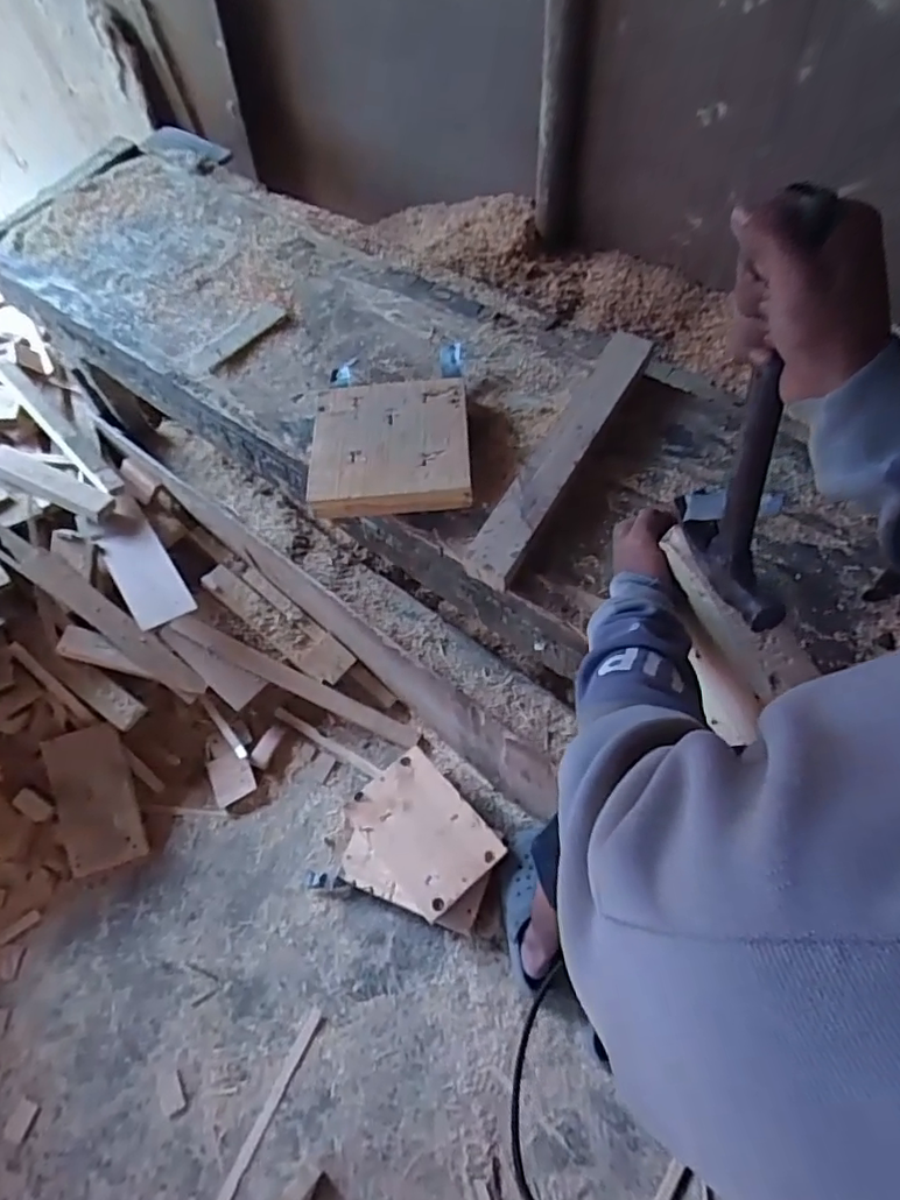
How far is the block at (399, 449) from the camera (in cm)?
88.8
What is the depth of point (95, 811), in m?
1.346
